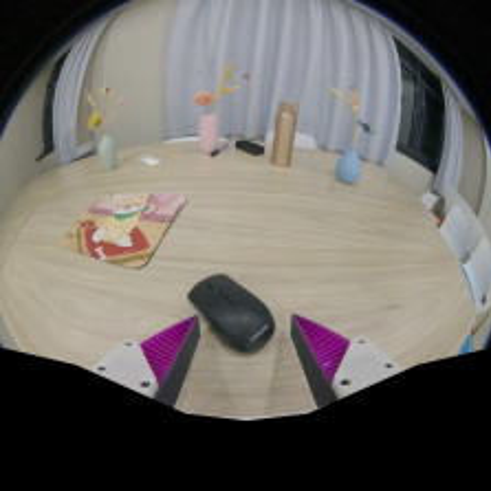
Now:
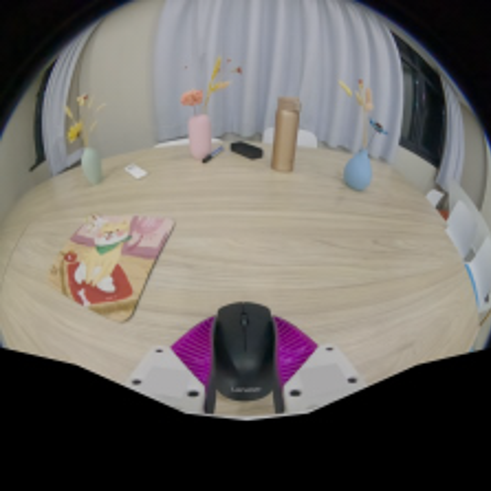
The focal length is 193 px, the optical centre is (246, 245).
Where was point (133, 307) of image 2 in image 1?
[148, 256]
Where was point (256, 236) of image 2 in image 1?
[256, 210]
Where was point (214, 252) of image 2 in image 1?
[221, 219]
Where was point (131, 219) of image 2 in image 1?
[147, 195]
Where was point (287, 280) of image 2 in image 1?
[281, 241]
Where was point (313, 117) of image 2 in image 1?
[313, 122]
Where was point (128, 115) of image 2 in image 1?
[139, 112]
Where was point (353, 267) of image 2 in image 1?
[339, 238]
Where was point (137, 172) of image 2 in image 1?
[151, 161]
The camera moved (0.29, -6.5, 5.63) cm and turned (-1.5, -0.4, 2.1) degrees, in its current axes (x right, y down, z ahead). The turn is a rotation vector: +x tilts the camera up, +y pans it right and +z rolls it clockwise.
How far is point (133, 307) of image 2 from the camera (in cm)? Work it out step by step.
Match in image 1: (148, 256)
Lens distortion: too large to triangulate
Depth by eye ≈ 20.9 cm
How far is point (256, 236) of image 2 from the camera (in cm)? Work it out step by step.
Match in image 1: (256, 210)
Lens distortion: small
With the camera's turn undone = (256, 210) rotated by (1.5, 0.4, -2.1) degrees = (256, 204)
Shift in y = 204 − 236 = -32 px
Pixels from centre = 204 − 245 = -41 px
Depth = (focal length × move down − pixels from centre × move ahead) / shift = (193 × (-6.5) − (-41) × 5.63) / (-32) = (-1254.5 − (-230.83)) / (-32) = -1023.67 / (-32) = 32.0 cm
